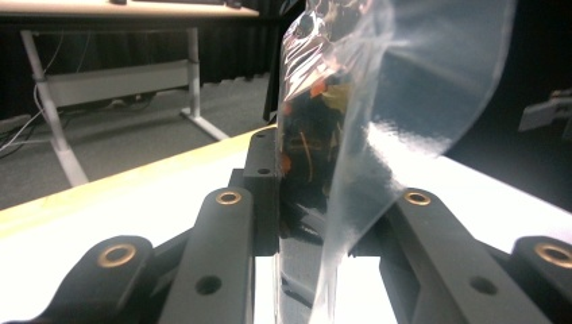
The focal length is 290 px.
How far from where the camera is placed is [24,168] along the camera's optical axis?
4.459 ft

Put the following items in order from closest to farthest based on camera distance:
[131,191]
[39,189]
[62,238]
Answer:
[62,238], [131,191], [39,189]

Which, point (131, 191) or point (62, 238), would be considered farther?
point (131, 191)

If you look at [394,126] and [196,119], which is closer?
[394,126]

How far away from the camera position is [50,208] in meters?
0.35

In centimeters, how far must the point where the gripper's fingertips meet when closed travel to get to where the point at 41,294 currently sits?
29.9

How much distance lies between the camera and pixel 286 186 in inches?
3.27

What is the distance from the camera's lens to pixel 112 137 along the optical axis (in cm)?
164.4

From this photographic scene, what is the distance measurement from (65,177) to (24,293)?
4.406 ft

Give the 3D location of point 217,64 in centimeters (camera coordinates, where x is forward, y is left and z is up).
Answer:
(236.3, 55.2, 79.3)

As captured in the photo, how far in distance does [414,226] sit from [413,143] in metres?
0.02

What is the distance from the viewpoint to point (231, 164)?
0.47 meters

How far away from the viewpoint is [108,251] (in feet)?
0.20

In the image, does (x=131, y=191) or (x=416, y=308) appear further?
(x=131, y=191)

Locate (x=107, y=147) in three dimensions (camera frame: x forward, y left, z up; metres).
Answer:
(1.557, 0.957, 0.078)

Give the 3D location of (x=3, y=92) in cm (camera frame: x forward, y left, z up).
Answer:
(152.4, 147.9, 36.5)

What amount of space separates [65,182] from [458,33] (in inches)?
64.28

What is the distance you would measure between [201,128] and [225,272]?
1884 mm

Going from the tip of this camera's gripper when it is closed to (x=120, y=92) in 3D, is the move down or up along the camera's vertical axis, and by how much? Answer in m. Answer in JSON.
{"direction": "up", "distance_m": 0.372}

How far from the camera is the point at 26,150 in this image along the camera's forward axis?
1.46 metres

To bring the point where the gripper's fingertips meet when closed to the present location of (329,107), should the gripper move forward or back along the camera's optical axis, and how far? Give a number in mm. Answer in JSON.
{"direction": "back", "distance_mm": 37}

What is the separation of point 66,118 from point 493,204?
2107mm

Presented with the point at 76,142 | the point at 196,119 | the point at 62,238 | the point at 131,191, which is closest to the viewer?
the point at 62,238

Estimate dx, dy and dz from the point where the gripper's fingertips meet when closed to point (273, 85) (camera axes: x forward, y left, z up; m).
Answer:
(1.443, 0.073, 0.400)

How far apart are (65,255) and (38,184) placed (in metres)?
1.32

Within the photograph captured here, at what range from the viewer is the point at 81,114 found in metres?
1.81

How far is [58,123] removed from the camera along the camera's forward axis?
1374 mm
